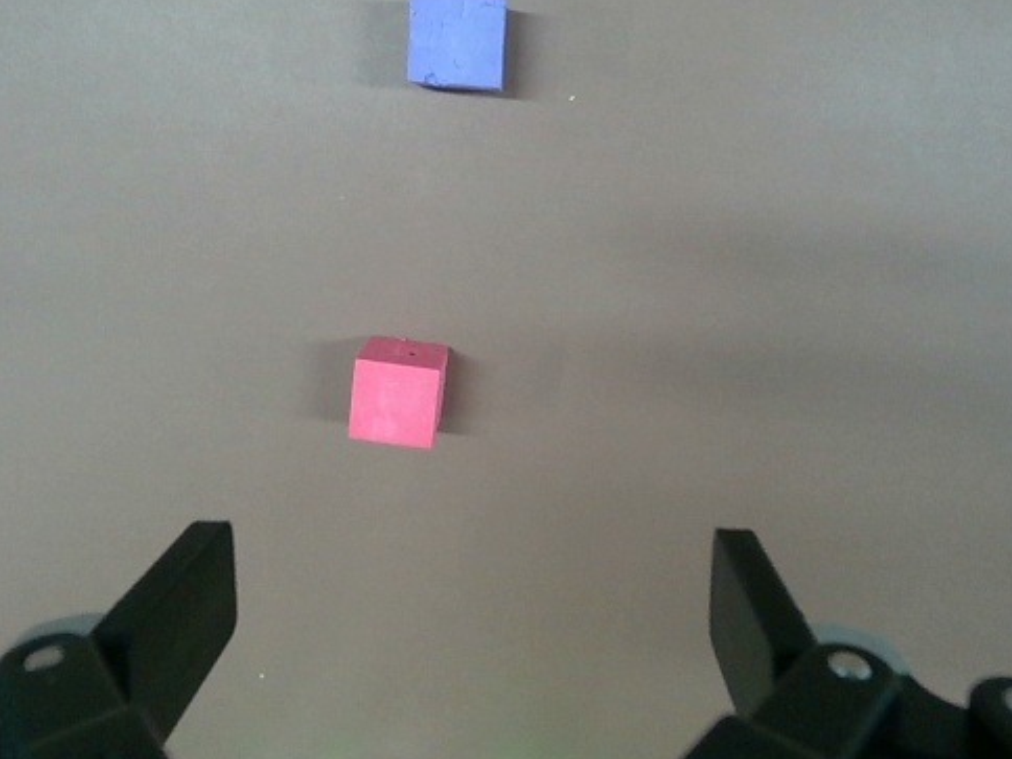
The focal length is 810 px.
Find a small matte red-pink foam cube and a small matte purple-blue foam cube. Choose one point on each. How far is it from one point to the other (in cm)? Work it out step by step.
Small matte red-pink foam cube: at (400, 373), depth ≈ 56.3 cm
Small matte purple-blue foam cube: at (456, 28), depth ≈ 51.8 cm
Gap across the image ≈ 23.0 cm
Depth gap = 56.3 - 51.8 = 4.5 cm
Straight-line distance = sqrt(gap across the image^2 + depth gap^2) = sqrt(23.0^2 + 4.5^2) = 23.4 cm
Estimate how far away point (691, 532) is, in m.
0.645
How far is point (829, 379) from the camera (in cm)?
62.4
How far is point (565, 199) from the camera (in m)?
0.598
